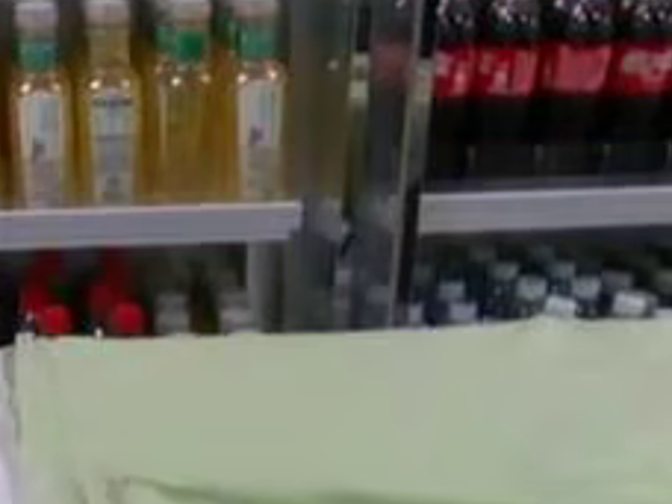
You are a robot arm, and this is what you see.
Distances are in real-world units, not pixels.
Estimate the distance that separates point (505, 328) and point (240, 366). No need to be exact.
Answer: The vector from point (505, 328) to point (240, 366) has a length of 143 mm.
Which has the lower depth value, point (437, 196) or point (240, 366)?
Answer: Measured from the camera, the closer of point (437, 196) and point (240, 366) is point (240, 366).
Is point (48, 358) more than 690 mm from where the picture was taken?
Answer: No.
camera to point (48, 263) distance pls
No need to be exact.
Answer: The distance between the lens and point (48, 263) is 1109 mm.
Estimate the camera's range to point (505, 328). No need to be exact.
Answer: The range from the camera to point (505, 328) is 508 mm.
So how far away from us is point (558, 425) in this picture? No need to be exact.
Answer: The depth of point (558, 425) is 418 mm.
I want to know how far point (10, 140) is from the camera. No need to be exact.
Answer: The photo places point (10, 140) at a depth of 941 mm.
